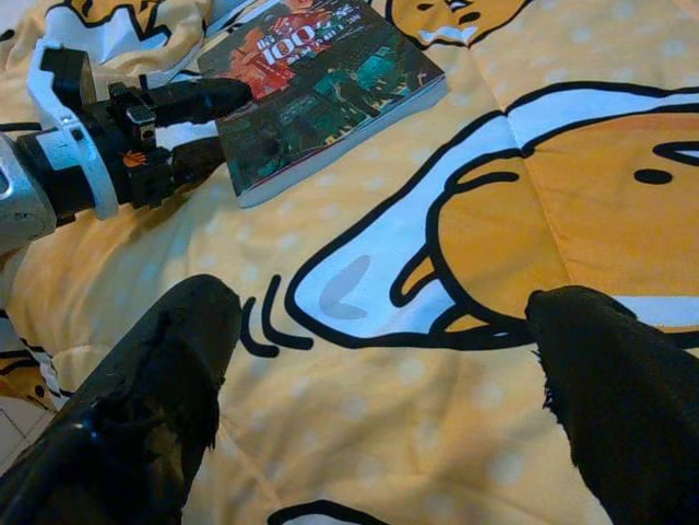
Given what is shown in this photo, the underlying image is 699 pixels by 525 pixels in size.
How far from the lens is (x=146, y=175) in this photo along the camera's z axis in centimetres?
24.8

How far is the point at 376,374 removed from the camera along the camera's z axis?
0.599 ft

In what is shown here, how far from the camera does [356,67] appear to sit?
0.948 feet

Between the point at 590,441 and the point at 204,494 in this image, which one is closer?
the point at 590,441

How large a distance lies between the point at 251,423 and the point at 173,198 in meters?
0.16

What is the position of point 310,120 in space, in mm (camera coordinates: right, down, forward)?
(-23, -88, 276)

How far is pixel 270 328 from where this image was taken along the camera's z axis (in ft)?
0.71

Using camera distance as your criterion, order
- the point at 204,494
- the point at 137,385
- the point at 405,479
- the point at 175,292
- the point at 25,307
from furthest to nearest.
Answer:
1. the point at 25,307
2. the point at 204,494
3. the point at 405,479
4. the point at 175,292
5. the point at 137,385

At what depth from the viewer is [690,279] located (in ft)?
0.52

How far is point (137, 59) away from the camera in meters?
0.36

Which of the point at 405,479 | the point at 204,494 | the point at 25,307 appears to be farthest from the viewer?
the point at 25,307

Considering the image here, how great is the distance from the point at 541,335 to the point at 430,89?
0.20 meters

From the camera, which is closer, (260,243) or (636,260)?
(636,260)

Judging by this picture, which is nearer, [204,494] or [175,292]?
[175,292]

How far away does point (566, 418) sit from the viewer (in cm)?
8.5

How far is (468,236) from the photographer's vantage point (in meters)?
0.20

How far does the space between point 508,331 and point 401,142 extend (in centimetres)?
12.0

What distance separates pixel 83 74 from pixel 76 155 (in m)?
0.07

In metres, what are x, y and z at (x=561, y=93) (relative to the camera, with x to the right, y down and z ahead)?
(0.109, -0.085, 0.222)

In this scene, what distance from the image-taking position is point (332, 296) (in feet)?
0.68

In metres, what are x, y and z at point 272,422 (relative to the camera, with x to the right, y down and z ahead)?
(-0.034, 0.074, 0.201)

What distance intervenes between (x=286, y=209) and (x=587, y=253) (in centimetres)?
15.0

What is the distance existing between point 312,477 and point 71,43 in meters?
0.41
